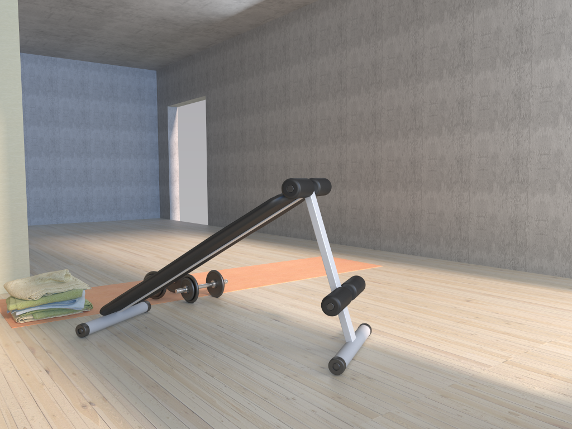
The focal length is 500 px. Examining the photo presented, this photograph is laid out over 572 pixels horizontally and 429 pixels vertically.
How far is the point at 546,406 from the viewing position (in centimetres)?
162

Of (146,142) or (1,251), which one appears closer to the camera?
(1,251)

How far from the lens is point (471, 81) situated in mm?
4186

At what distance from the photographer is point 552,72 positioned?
12.0 feet

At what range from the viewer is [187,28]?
6.66m

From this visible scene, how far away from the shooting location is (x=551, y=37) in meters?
3.66

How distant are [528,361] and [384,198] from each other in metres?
3.10

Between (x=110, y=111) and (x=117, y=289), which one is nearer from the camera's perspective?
(x=117, y=289)

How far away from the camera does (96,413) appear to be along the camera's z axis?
62.4 inches

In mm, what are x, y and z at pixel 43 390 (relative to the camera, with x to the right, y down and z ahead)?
(-861, 627, 1762)

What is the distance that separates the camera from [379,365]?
6.49 ft

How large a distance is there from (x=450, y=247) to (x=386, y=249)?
746 millimetres

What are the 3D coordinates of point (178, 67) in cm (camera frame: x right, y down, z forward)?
(-185, -253, 854)

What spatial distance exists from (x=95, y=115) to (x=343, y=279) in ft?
21.7

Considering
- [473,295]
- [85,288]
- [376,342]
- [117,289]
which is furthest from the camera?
[117,289]

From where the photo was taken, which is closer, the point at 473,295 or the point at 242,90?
the point at 473,295

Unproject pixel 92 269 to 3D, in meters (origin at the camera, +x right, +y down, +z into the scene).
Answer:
(-1.61, 0.46, 4.12)

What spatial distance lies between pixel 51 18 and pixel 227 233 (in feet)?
18.2

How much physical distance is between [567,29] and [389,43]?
66.1 inches

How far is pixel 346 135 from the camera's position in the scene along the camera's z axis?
213 inches

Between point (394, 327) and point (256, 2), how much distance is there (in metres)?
4.49

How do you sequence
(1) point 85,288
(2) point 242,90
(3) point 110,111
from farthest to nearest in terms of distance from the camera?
(3) point 110,111 → (2) point 242,90 → (1) point 85,288

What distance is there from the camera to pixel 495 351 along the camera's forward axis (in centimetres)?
213
